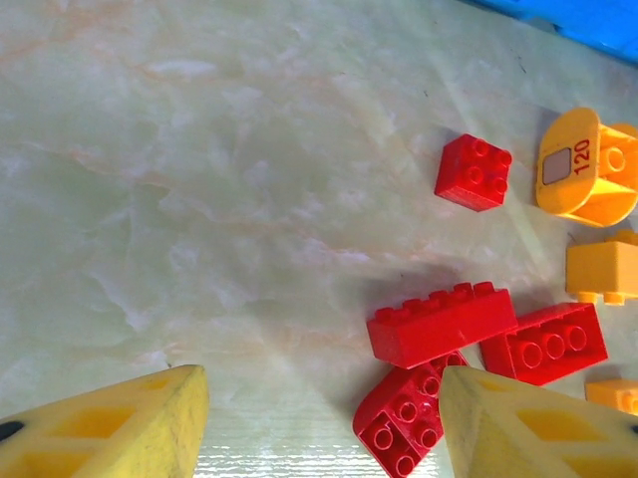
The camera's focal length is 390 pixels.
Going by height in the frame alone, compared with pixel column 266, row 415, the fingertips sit higher.
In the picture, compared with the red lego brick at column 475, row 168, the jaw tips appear lower.
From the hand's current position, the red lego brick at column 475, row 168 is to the right.
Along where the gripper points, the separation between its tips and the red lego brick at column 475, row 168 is 12.7 centimeters.
